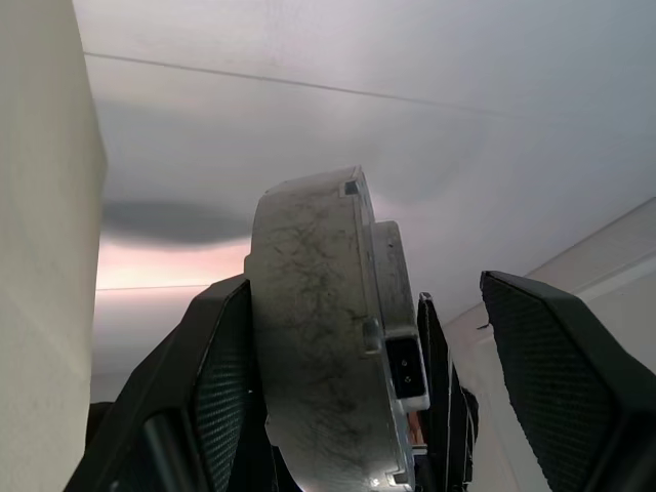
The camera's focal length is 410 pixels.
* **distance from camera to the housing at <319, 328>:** 0.087 m
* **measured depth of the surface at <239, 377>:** 0.076 m
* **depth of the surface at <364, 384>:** 0.085 m
